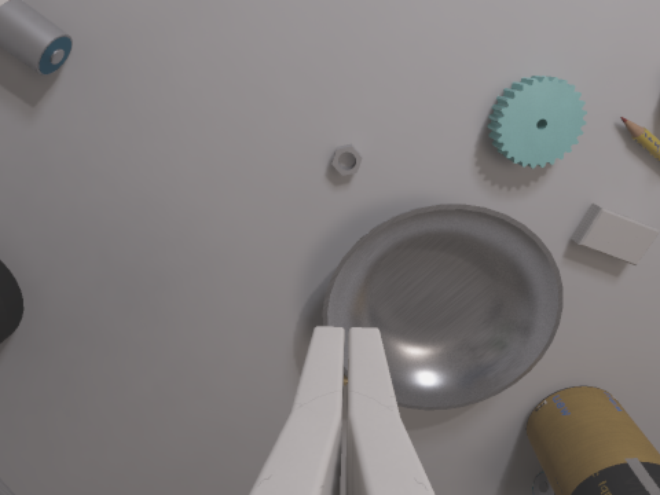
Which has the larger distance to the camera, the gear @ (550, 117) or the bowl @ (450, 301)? bowl
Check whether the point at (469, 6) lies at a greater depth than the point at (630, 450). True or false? false
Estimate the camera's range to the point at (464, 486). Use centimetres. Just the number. 38.2
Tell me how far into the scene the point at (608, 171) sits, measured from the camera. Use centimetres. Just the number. 26.9
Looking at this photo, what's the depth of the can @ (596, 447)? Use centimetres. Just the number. 28.4
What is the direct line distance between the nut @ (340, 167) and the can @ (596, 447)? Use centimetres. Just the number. 24.5
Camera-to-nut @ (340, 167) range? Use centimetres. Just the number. 26.5
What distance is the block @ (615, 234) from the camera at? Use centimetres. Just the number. 27.2
